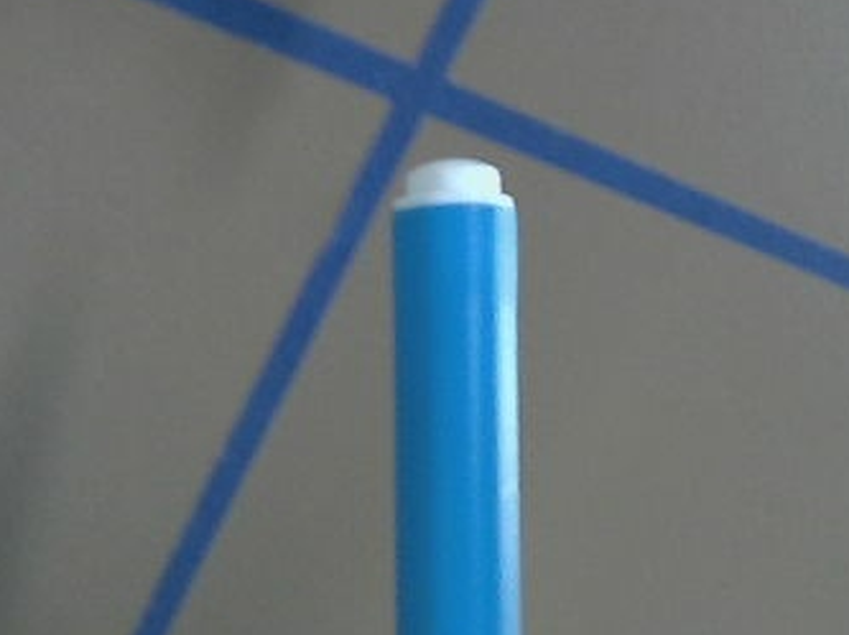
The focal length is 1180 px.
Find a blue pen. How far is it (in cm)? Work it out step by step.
Position in the image: (452, 215)
Edge pixels: (396, 533), (518, 532)
Size in pixels = √((518 - 396)² + (533 - 532)²) = 122 px
Actual size ≈ 1.4 cm
Distance from the camera = focal length × actual size / size in pixels = 1180 × 1.4 / 122 = 13.5 cm
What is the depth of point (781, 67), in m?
0.337
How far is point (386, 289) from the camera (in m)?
0.312
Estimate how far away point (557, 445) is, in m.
0.361
